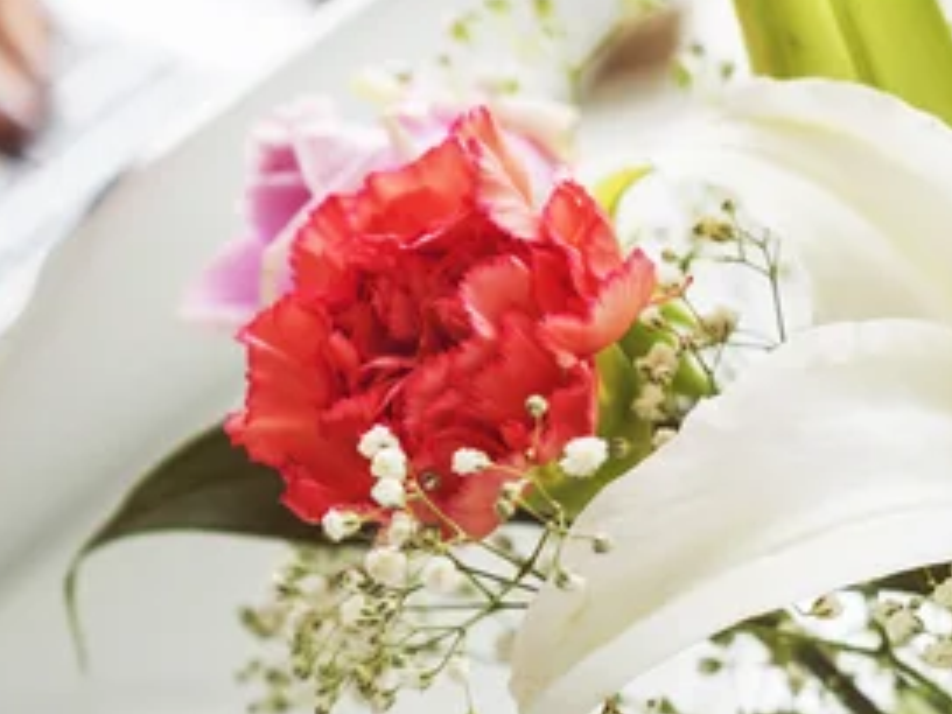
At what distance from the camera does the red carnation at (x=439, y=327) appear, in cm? approx. 62.3 cm
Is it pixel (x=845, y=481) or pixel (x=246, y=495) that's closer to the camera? pixel (x=845, y=481)
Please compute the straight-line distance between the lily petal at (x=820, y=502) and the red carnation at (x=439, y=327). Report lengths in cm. approx. 6.2 cm
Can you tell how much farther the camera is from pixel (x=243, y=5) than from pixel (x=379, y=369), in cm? approx. 52.5 cm
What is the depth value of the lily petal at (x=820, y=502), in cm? approx. 60.7 cm
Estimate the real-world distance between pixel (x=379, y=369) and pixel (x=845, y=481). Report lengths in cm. approx. 7.0 cm
